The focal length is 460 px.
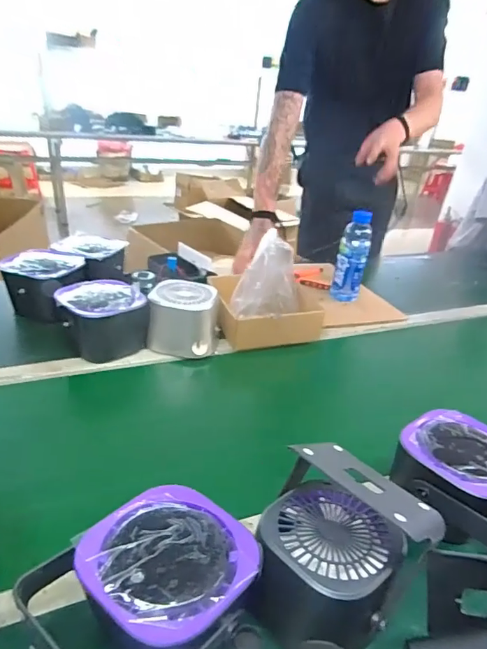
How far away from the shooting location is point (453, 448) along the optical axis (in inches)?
21.65

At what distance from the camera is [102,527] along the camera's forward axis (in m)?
0.393

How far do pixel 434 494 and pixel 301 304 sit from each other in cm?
55.9

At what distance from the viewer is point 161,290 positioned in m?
0.890

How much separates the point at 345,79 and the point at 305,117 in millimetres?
162

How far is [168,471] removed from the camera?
3.659ft

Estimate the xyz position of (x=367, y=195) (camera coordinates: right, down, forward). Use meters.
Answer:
(0.393, -0.394, 1.572)

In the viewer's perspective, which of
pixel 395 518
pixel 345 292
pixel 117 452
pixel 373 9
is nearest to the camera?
pixel 395 518

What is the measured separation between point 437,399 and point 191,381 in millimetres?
1567

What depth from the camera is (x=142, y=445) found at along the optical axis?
1.075 metres

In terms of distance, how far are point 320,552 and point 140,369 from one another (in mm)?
724

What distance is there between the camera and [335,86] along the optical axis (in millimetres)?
1437

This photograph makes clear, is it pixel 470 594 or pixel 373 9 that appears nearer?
pixel 470 594

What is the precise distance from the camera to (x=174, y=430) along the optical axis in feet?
3.654

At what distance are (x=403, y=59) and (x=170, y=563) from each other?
4.816ft

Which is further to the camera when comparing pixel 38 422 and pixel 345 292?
pixel 345 292

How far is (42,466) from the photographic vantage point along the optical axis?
937 millimetres

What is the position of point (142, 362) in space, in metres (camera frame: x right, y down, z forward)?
(-0.192, 0.076, 0.864)

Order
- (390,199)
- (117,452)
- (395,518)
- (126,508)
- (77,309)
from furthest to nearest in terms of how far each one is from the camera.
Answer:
(390,199)
(117,452)
(77,309)
(126,508)
(395,518)

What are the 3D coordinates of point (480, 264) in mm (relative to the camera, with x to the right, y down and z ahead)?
(765, -180, 1556)

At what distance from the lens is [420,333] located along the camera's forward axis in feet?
7.017

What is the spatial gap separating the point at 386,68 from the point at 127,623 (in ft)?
4.951

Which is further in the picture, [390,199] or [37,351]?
[390,199]
